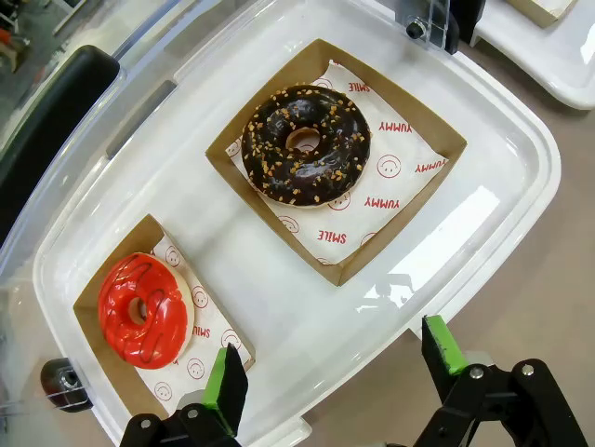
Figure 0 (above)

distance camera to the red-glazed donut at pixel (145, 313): 0.249 m.
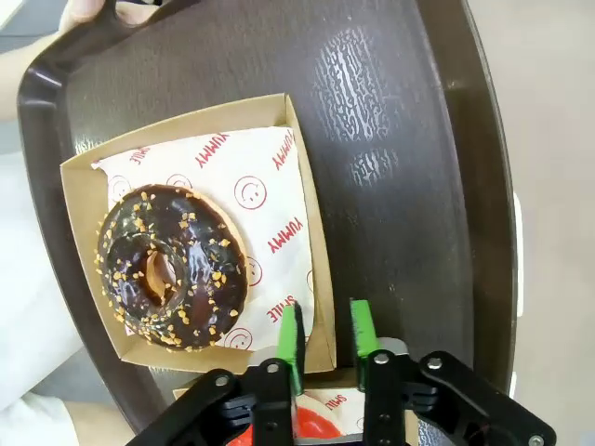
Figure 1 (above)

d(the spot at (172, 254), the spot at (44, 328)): 0.391 m.
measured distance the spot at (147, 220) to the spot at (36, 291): 0.363 m.
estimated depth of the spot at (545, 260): 0.349 m.
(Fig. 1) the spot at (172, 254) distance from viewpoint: 0.151 m.
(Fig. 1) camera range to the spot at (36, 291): 0.358 m.
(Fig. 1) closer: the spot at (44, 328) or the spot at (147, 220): The spot at (147, 220).
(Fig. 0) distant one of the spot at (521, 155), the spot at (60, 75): The spot at (521, 155).
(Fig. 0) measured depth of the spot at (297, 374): 0.236 m.
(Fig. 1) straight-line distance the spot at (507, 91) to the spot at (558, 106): 0.077 m.
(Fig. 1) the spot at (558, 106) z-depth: 0.299 m.
